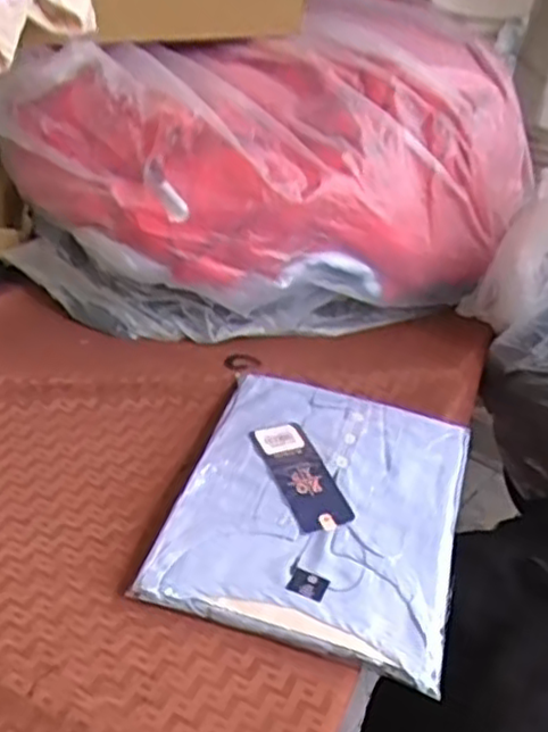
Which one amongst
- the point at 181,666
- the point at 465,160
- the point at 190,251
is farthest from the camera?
the point at 465,160

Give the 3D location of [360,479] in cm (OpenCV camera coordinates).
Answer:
(7.0, 9.1, 60.9)

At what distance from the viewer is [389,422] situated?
672mm

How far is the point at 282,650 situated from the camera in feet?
1.669

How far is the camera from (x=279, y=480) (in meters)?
0.603

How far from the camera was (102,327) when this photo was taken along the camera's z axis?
2.509ft

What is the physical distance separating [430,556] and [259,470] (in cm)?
14.9

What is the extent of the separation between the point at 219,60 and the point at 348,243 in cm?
21.6

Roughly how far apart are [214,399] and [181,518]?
0.169 meters

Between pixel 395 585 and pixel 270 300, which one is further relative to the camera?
pixel 270 300

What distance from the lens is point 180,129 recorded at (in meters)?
0.656

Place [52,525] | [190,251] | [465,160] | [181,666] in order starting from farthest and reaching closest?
[465,160] → [190,251] → [52,525] → [181,666]

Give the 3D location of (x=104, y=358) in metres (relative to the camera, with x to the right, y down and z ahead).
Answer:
(-0.166, -0.007, 0.746)

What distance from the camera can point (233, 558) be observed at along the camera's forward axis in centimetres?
54.2

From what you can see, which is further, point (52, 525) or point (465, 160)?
point (465, 160)

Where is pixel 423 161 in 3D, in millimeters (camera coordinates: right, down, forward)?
(143, -195, 743)

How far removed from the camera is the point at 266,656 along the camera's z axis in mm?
506

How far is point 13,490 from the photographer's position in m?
0.609

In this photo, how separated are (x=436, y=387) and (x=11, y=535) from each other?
1.370ft

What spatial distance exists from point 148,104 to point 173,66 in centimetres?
5.6

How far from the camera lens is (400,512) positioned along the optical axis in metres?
0.594

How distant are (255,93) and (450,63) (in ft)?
0.740

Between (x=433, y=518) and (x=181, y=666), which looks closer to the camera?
(x=181, y=666)
